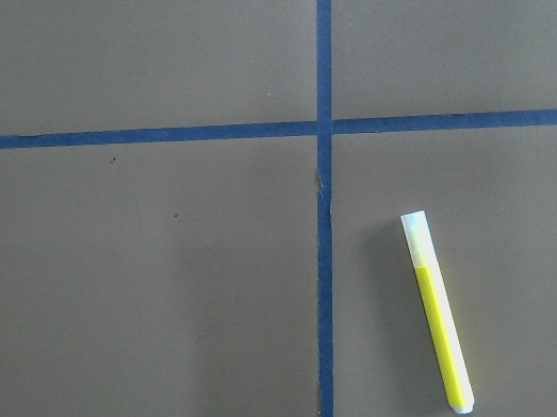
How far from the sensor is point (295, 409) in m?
0.339

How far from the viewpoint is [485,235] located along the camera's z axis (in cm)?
32.3

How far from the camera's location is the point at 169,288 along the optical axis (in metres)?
0.359

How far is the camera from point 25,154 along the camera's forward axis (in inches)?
15.16

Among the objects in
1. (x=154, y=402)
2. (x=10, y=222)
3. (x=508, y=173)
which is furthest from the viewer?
(x=10, y=222)

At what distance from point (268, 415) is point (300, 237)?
127 millimetres

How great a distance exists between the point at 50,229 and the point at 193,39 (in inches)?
7.08

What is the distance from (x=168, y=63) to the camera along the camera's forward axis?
0.367 meters

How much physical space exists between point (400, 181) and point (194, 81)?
16.5cm

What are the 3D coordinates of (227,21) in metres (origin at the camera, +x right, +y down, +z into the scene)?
(-0.037, -0.135, 0.360)

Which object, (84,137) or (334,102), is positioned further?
(84,137)

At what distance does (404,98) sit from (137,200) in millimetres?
204

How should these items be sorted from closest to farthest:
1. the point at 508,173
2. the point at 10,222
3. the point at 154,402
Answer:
the point at 508,173, the point at 154,402, the point at 10,222

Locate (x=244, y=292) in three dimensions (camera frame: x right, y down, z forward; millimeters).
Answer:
(-24, 60, 349)

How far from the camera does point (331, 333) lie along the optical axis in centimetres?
33.7

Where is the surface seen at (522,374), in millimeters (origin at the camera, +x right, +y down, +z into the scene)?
(158, 108, 315)

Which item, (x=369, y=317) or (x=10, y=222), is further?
(x=10, y=222)

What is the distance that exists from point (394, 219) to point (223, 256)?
0.123 m

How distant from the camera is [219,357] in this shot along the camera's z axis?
350mm

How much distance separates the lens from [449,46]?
1.089 ft

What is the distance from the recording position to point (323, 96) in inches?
13.59

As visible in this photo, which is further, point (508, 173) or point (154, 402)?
point (154, 402)

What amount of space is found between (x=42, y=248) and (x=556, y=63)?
38.7 cm
